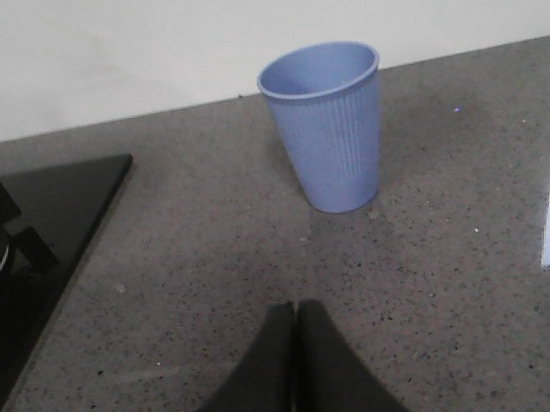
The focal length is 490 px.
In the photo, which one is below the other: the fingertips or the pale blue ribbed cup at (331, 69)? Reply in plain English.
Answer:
The fingertips appear below the pale blue ribbed cup at (331, 69) in the photo.
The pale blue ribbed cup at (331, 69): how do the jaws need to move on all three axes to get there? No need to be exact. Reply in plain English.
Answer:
Roughly 0.03 m to the right, 0.04 m up and 0.26 m forward.
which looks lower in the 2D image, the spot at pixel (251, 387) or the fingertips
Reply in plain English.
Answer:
The spot at pixel (251, 387) is lower in the 2D image.
